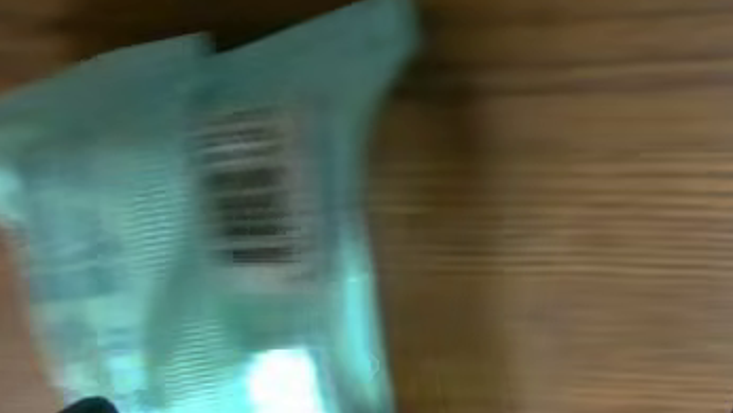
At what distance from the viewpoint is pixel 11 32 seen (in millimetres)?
136

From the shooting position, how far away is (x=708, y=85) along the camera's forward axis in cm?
10.2

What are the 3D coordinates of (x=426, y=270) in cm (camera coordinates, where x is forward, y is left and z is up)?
(13.1, -1.2, -1.2)

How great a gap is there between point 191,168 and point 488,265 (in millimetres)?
58

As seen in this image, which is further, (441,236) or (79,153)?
(441,236)

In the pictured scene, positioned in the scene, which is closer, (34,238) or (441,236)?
(34,238)

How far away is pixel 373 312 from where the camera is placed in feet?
0.456

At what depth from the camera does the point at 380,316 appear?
13.9cm

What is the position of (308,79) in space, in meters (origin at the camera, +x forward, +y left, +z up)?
(0.101, 0.008, 0.018)

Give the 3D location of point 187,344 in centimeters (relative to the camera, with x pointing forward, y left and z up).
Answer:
(10.2, 2.5, -2.0)

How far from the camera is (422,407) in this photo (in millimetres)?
146

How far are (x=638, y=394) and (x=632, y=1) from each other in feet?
0.247

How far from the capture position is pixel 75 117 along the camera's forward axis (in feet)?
0.346

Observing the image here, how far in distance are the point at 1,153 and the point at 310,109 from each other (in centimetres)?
4.7

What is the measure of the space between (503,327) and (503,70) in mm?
50

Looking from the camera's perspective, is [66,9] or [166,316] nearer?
[166,316]

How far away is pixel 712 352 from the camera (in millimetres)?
122

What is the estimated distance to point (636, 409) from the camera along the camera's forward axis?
13.2 centimetres

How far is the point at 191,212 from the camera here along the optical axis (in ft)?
0.321

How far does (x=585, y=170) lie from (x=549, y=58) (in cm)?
2.0

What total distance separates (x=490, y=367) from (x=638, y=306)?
0.106 ft
